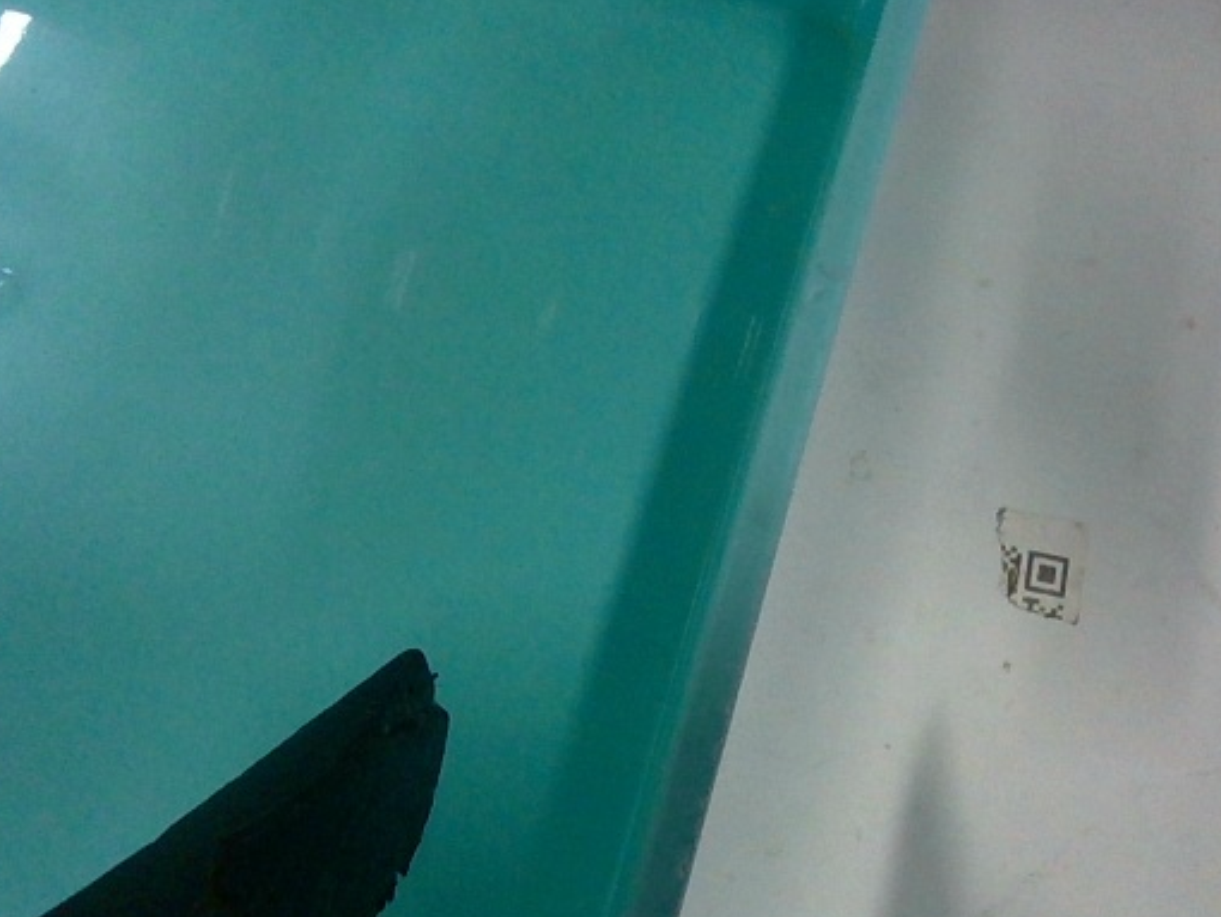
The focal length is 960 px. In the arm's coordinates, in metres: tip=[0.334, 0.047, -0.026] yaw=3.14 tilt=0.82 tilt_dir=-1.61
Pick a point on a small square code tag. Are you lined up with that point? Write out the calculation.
Small square code tag: pixel (1040, 568)
Spot straight below the gripper: (786, 712)
Gap right in the picture ≈ 0.048 m
Gap up in the picture ≈ 0.027 m
Picture right, in the arm's axes = (cos(yaw), sin(yaw)) = (cos(3.14), sin(3.14)) = (-1.000, 0.002)
Picture up, in the arm's axes = (-sin(yaw), cos(yaw)) = (-0.002, -1.000)
Move = gap right × picture right + gap up × picture up = 0.048 × (-1.000, 0.002) + 0.027 × (-0.002, -1.000) = (-0.048, -0.027) m
Target = tip + move = (0.334, 0.047) + (-0.048, -0.027) = (0.286, 0.020) m
Distance to move = √((-0.048)² + (-0.027)²) = 0.055 m
Lined up (within 0.02 m)? 0.055 ≥ 0.02, so no
